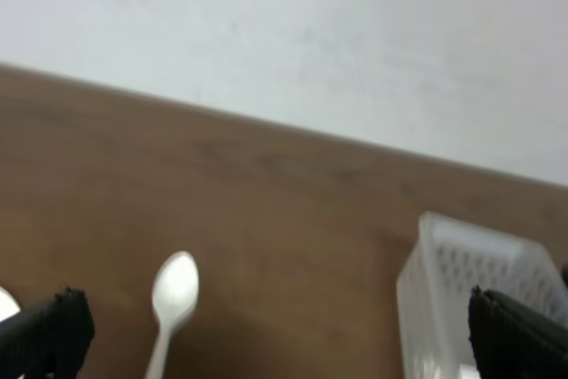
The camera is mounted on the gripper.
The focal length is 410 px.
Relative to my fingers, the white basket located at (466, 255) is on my right.
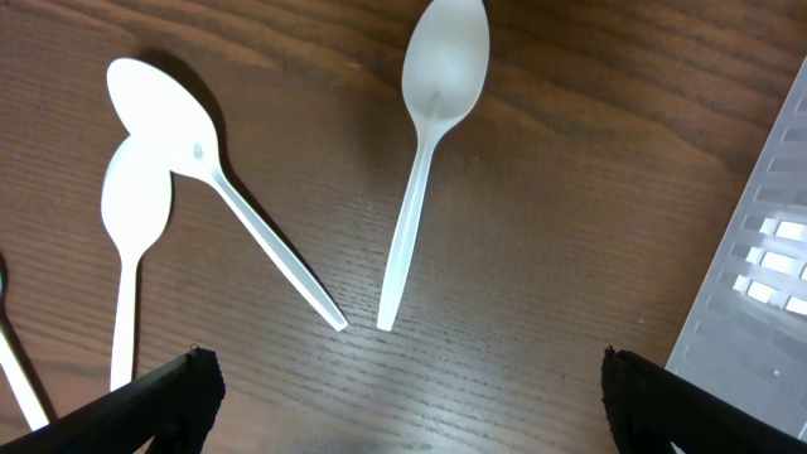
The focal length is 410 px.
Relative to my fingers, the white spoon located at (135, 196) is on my left.
